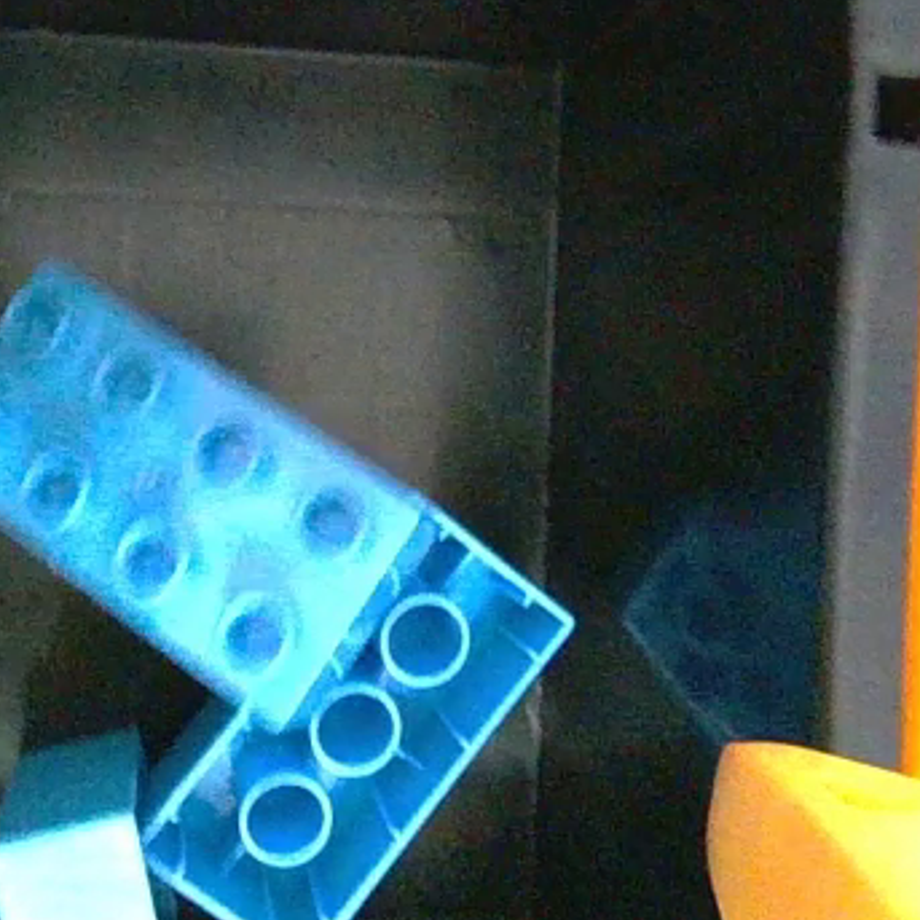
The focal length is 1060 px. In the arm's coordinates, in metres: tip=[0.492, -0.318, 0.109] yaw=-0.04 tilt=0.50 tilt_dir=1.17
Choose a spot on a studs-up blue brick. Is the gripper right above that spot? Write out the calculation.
Studs-up blue brick: at (167, 489)
Going straight down, the gripper lands at: (283, 686)
Error right in the picture ≈ -0.015 m
Error up in the picture ≈ 0.024 m
Picture right, in the arm's axes = (cos(yaw), sin(yaw)) = (cos(-0.04), sin(-0.04)) = (0.999, -0.040)
Picture up, in the arm's axes = (-sin(yaw), cos(yaw)) = (0.040, 0.999)
Move = error right * picture right + error up * picture up = -0.015 * (0.999, -0.040) + 0.024 * (0.040, 0.999) = (-0.014, 0.025) m
New position = tip + move = (0.492, -0.318) + (-0.014, 0.025) = (0.478, -0.293) m
Length of the move = sqrt((-0.014)^2 + 0.025^2) = 0.029 m
Lined up (within 0.02 m)? 0.029 >= 0.02, so no
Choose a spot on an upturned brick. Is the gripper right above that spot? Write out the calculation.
Upturned brick: at (360, 765)
Going straight down, the gripper lands at: (283, 686)
Error right in the picture ≈ 0.012 m
Error up in the picture ≈ -0.015 m
Picture right, in the arm's axes = (cos(yaw), sin(yaw)) = (cos(-0.04), sin(-0.04)) = (0.999, -0.040)
Picture up, in the arm's axes = (-sin(yaw), cos(yaw)) = (0.040, 0.999)
Move = error right * picture right + error up * picture up = 0.012 * (0.999, -0.040) + (-0.015) * (0.040, 0.999) = (0.011, -0.015) m
New position = tip + move = (0.492, -0.318) + (0.011, -0.015) = (0.503, -0.333) m
Length of the move = sqrt(0.011^2 + (-0.015)^2) = 0.019 m
Lined up (within 0.02 m)? 0.019 < 0.02, so yes
